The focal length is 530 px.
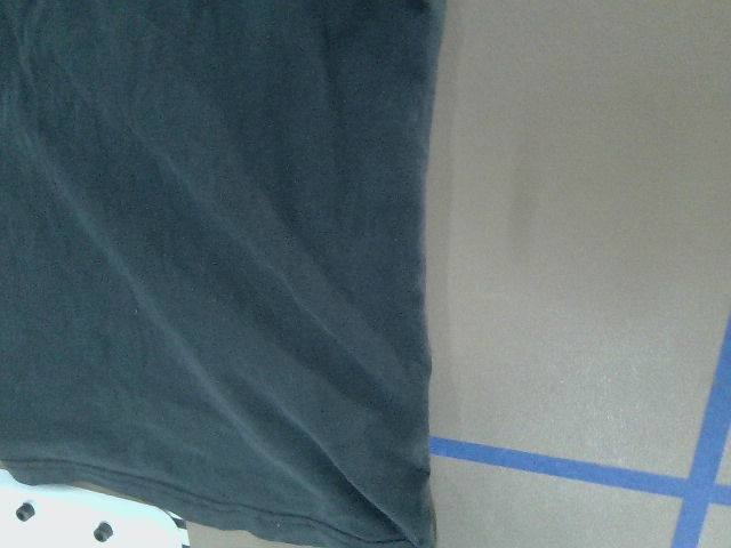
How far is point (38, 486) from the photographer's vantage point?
1.110ft

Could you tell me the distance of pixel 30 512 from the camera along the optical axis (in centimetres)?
33.9

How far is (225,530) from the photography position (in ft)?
1.003

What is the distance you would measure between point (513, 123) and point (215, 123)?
0.407 feet

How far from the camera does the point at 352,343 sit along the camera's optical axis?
0.783 ft

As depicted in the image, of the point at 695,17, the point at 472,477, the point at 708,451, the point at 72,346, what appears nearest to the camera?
the point at 695,17

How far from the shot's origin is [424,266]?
0.223 meters

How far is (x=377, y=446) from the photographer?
0.811 ft

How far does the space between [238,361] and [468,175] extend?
0.140 metres

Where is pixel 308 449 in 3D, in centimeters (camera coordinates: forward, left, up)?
(26.1, 2.9, -8.8)

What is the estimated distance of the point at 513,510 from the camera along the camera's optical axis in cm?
25.0

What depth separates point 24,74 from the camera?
24.6 cm

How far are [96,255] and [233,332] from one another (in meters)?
0.085

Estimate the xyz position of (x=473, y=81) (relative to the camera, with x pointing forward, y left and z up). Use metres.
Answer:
(0.198, -0.040, 0.072)

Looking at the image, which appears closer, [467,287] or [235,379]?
[467,287]

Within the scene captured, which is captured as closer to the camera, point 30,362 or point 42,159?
point 42,159

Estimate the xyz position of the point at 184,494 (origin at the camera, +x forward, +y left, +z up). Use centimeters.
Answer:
(30.6, 10.6, -12.9)

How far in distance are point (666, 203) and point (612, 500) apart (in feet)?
0.438

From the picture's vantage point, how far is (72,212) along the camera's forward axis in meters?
0.265

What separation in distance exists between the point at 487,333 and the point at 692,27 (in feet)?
0.435

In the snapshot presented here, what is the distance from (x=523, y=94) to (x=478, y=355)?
0.109 metres

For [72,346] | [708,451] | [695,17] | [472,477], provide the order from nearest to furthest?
[695,17]
[708,451]
[472,477]
[72,346]
